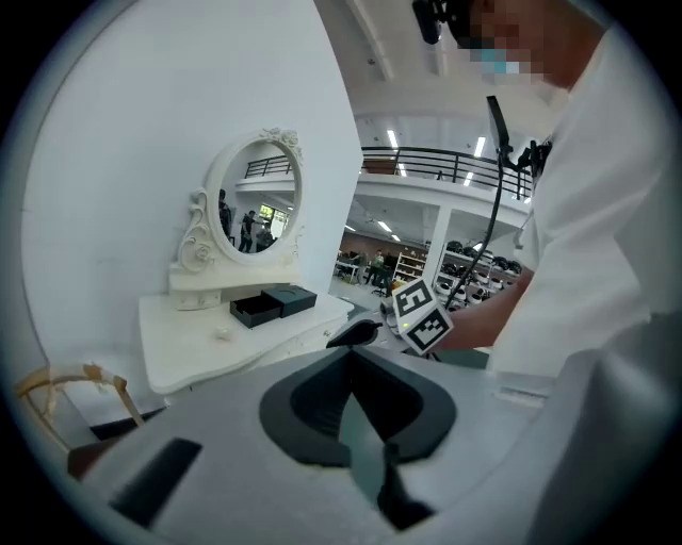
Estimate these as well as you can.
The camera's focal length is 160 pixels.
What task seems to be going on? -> Handling a black box on a dressing table
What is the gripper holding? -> Nothing that can be seen
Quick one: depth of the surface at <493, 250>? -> 2.61 metres
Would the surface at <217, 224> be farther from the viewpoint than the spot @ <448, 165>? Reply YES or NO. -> NO
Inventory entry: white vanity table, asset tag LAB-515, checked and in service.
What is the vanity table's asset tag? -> The vanity table's asset tag is LAB-515.
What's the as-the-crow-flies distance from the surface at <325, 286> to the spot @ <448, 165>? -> 4.01 metres
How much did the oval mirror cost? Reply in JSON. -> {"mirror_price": null, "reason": "The price can't be told from the photo"}
